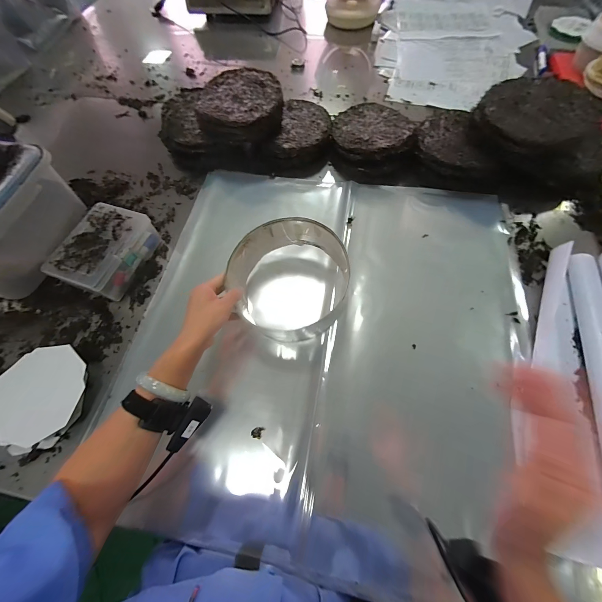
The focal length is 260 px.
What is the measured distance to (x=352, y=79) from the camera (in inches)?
46.52

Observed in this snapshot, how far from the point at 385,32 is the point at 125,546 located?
1.56 m

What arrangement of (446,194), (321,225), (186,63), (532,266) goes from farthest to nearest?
(186,63), (446,194), (532,266), (321,225)

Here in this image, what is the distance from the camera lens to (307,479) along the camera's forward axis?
15.37 inches

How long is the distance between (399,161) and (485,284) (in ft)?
1.10

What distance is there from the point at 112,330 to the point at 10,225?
257 millimetres

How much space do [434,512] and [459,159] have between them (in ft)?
2.22

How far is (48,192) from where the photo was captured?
0.53m

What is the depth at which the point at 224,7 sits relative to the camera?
40.19 inches

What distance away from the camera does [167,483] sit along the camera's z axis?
1.436ft

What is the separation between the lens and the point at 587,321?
45.6 cm

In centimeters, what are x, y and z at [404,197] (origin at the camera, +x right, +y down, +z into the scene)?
(25.0, -24.9, 63.3)

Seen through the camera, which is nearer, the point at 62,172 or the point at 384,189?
the point at 384,189

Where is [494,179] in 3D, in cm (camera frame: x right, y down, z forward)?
(42.2, -26.4, 57.2)

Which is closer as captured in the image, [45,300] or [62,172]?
[45,300]

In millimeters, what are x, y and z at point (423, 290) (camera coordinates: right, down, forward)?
(246, -20, 531)

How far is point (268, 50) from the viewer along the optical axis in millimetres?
1135

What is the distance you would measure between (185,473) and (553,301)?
27.67 inches

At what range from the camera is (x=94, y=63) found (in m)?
0.96

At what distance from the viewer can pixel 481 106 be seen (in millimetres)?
566

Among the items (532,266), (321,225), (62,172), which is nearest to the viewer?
(321,225)

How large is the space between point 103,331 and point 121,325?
0.107 ft

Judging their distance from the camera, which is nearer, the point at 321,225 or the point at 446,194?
the point at 321,225
